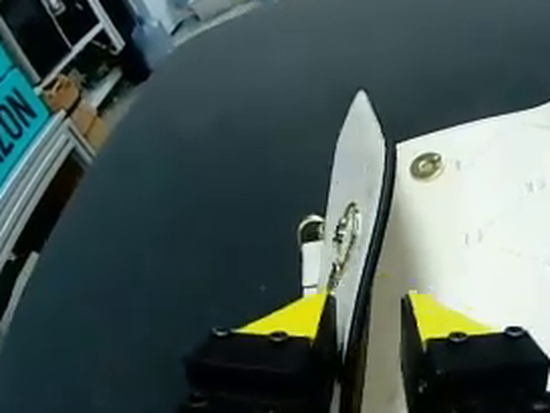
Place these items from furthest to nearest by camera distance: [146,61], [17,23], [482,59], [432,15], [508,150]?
[146,61]
[17,23]
[432,15]
[482,59]
[508,150]

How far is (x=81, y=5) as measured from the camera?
3481 millimetres

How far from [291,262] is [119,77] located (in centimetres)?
405.9

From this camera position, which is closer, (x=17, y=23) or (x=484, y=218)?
(x=484, y=218)

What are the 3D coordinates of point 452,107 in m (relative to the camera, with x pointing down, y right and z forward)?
(-0.072, 0.130, 0.289)

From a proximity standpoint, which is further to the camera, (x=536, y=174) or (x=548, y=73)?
(x=548, y=73)

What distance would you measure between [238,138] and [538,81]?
0.885 feet

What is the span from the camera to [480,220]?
0.184m

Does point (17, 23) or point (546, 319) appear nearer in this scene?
point (546, 319)

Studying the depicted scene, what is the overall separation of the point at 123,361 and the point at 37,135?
811 mm

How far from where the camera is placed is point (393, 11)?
44.3 cm

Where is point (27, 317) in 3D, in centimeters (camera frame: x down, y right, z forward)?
(12.2, -26.3, 38.2)

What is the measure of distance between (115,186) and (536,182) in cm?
42.1

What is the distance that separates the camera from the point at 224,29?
0.686m

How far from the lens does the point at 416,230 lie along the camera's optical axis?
19.9cm

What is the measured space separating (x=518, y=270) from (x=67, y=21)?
13.666 ft

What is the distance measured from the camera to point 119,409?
252 millimetres

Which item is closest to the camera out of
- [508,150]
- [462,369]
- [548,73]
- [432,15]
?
[462,369]

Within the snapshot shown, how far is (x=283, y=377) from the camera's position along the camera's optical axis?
0.080 m

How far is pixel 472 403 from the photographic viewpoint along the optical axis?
0.071 m

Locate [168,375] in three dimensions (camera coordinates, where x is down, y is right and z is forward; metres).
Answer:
(0.108, -0.072, 0.254)

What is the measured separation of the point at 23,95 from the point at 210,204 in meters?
0.793

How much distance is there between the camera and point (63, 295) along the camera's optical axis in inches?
14.71
